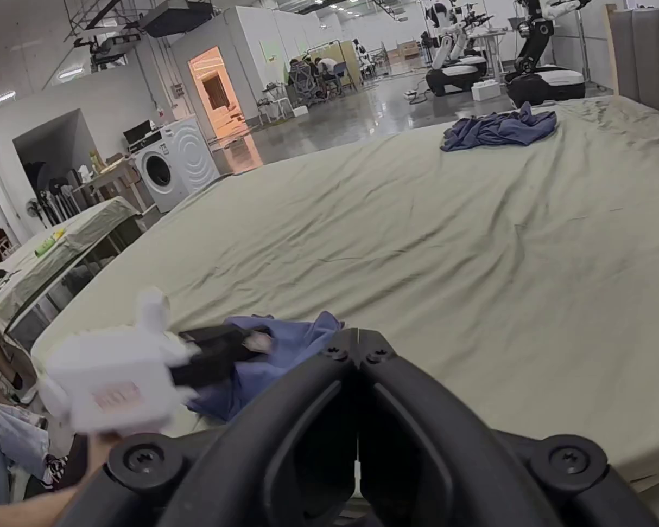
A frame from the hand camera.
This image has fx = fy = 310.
how far the spot at pixel (x=429, y=136) from the spot at pixel (x=327, y=205)
Measure in mm. It's about 485 mm.
At what distance from the camera does the spot at pixel (x=619, y=158) appear? Measure in mm. It's roughly 449 mm from the lens.
Which one is farther, camera-wise: the spot at pixel (x=166, y=176) or the spot at pixel (x=327, y=205)? The spot at pixel (x=166, y=176) is further away.
How far does the spot at pixel (x=473, y=94) lie from the point of view of this shot? Measure in mm. 2870 mm or so.
how far apart the spot at pixel (x=166, y=176) and the spot at pixel (x=619, y=158)
Measure in mm. Estimated: 3385 mm.
Does the spot at pixel (x=295, y=235) fall at a range of less than 1000 mm from the camera? Yes.
